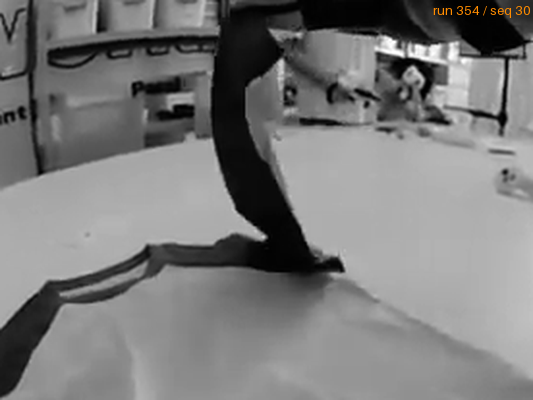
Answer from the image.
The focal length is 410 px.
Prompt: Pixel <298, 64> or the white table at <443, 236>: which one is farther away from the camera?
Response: Pixel <298, 64>

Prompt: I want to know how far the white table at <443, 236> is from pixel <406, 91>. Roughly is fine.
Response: 5 ft

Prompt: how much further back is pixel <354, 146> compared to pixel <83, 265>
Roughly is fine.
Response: 2 ft

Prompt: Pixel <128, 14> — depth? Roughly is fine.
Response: 7 ft

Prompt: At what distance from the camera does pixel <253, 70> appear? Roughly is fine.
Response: 1 ft

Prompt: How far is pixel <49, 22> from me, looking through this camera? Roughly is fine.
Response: 6 ft

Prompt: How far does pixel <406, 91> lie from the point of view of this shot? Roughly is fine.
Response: 6 ft

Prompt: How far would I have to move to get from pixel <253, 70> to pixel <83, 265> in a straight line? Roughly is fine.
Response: 1 ft

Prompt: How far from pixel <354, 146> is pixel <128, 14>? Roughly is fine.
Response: 5 ft

